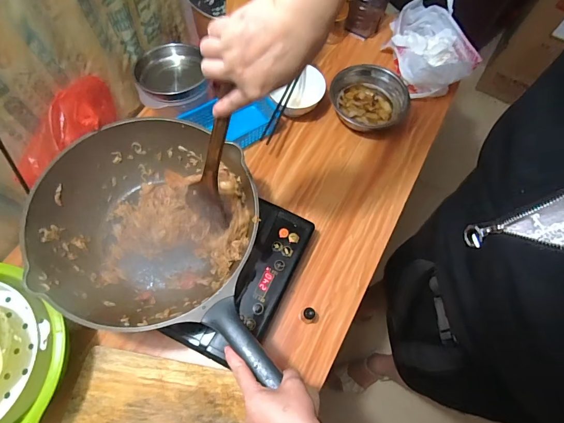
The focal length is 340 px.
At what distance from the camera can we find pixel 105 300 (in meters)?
0.500

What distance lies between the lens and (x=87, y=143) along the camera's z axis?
0.538 metres

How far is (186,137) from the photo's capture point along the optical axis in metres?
0.569

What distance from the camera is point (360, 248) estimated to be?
0.649 metres

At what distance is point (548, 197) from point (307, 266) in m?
0.432

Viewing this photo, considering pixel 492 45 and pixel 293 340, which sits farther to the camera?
pixel 492 45

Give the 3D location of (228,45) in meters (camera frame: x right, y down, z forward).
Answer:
(-0.046, -0.143, 0.291)

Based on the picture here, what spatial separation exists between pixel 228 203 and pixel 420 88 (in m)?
0.525

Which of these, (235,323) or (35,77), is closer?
(235,323)

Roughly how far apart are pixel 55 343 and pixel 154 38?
1.898ft

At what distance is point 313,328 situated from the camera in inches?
23.29

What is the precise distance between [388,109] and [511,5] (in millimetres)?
1459

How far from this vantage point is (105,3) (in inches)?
21.96

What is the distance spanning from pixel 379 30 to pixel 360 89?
7.94 inches

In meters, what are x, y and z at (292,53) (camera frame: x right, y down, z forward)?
(0.009, -0.136, 0.293)

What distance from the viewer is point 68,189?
21.57 inches

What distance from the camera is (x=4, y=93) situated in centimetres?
49.0

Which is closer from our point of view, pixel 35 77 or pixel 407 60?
pixel 35 77

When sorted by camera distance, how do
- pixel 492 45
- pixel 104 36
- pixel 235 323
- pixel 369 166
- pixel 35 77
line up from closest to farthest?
pixel 235 323
pixel 35 77
pixel 104 36
pixel 369 166
pixel 492 45

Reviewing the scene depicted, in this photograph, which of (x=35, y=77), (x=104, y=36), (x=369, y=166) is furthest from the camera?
(x=369, y=166)

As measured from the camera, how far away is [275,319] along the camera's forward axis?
0.589 m

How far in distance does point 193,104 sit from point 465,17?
1.622 meters

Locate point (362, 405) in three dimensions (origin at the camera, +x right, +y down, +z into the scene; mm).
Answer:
(287, 691, 1211)
